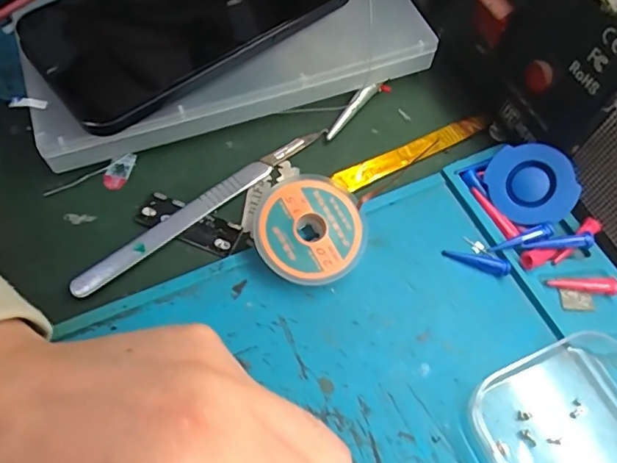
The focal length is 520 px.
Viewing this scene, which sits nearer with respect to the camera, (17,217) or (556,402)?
(556,402)

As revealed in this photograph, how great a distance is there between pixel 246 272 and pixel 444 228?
0.089m

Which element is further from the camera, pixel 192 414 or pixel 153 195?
pixel 153 195

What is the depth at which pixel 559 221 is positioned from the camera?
8.72 inches

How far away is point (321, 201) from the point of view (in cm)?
21.4

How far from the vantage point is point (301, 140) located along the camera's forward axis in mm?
246

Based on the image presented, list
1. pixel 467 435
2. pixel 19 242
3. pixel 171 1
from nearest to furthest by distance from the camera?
pixel 467 435, pixel 19 242, pixel 171 1

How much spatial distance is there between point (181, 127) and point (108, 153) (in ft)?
0.112

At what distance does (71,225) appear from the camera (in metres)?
0.221

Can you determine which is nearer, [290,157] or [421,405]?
[421,405]

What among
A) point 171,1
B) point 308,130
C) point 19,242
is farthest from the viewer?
point 171,1

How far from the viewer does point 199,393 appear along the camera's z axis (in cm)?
13.4

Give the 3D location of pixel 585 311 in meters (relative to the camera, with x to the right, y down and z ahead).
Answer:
(0.113, 0.033, 0.211)

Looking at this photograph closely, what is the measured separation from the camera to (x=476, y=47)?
249 mm

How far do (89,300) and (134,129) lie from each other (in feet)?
0.239

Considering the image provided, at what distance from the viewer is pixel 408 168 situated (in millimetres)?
246

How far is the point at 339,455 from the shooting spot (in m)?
0.149

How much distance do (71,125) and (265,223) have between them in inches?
3.58

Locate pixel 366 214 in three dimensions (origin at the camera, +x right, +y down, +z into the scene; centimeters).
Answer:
(2.5, -0.7, 22.9)

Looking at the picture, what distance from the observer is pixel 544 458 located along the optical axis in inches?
7.28

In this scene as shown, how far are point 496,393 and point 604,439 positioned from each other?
0.040 m

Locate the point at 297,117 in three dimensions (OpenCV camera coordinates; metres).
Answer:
(-0.005, -0.055, 0.250)

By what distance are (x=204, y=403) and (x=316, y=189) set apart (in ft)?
0.356
